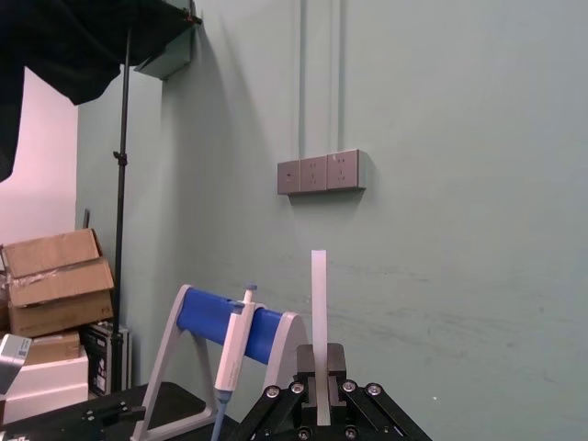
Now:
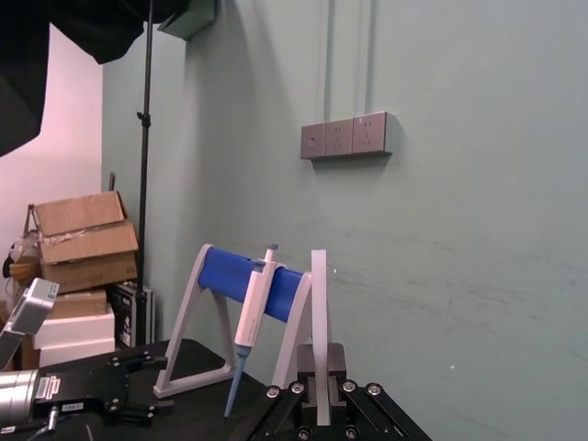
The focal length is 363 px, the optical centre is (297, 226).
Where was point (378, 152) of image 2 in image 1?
[352, 188]
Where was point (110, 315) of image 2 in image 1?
[83, 358]
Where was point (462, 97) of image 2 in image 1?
[428, 135]
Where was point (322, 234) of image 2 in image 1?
[301, 268]
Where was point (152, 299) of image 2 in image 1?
[129, 339]
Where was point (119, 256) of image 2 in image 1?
[94, 296]
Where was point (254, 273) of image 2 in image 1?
[233, 315]
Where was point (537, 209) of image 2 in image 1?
[504, 240]
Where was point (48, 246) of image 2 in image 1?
[17, 288]
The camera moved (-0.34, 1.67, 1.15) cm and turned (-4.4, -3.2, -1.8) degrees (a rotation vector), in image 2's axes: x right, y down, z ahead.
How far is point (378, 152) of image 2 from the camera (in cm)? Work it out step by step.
Match in image 1: (352, 188)
Lens distortion: small
Corrected for the turn = (352, 188) rotated by (4.4, 3.2, 1.8) degrees = (375, 161)
Shift in y = 161 - 152 = 9 px, too small to triangulate
Depth by eye ≈ 79.9 cm
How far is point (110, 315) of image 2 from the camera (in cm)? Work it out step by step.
Match in image 1: (83, 358)
Lens distortion: small
Corrected for the turn = (83, 358) rotated by (4.4, 3.2, 1.8) degrees = (111, 318)
Shift in y = 318 - 315 = 3 px, too small to triangulate
Depth by eye ≈ 164.4 cm
